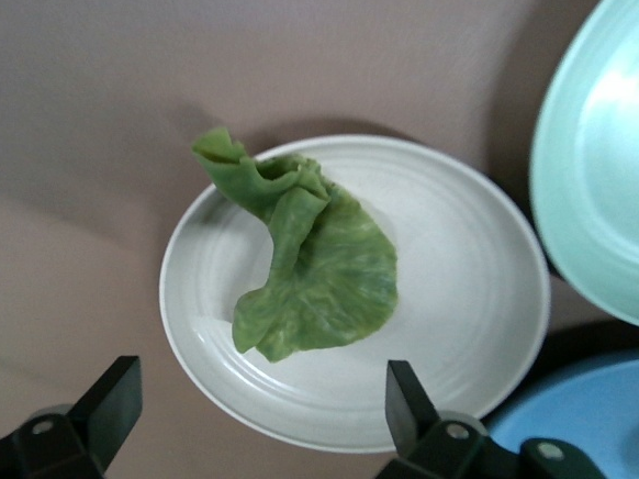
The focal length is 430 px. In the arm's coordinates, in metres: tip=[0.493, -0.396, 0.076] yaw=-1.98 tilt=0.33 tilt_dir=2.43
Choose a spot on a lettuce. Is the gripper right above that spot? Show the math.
Lettuce: at (315, 270)
Where the gripper would land: (284, 286)
Offset right in the picture ~ 0.016 m
Offset up in the picture ~ 0.010 m
Picture right, in the arm's axes = (cos(yaw), sin(yaw)) = (cos(-1.98), sin(-1.98)) = (-0.398, -0.917)
Picture up, in the arm's axes = (-sin(yaw), cos(yaw)) = (0.917, -0.398)
Move = offset right * picture right + offset up * picture up = 0.016 * (-0.398, -0.917) + 0.010 * (0.917, -0.398) = (0.003, -0.019) m
Goal = tip + move = (0.493, -0.396) + (0.003, -0.019) = (0.496, -0.415) m
Length of the move = sqrt(0.003**2 + (-0.019)**2) = 0.019 m
Lined up (within 0.02 m)? 0.019 < 0.02, so yes
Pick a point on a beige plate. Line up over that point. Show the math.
Beige plate: at (463, 315)
Where the gripper would land: (284, 286)
Offset right in the picture ~ 0.097 m
Offset up in the picture ~ -0.019 m
Picture right, in the arm's axes = (cos(yaw), sin(yaw)) = (cos(-1.98), sin(-1.98)) = (-0.398, -0.917)
Picture up, in the arm's axes = (-sin(yaw), cos(yaw)) = (0.917, -0.398)
Move = offset right * picture right + offset up * picture up = 0.097 * (-0.398, -0.917) + (-0.019) * (0.917, -0.398) = (-0.056, -0.081) m
Goal = tip + move = (0.493, -0.396) + (-0.056, -0.081) = (0.437, -0.477) m
Length of the move = sqrt((-0.056)**2 + (-0.081)**2) = 0.098 m
Lined up before the move (within 0.02 m)? 0.098 >= 0.02, so no
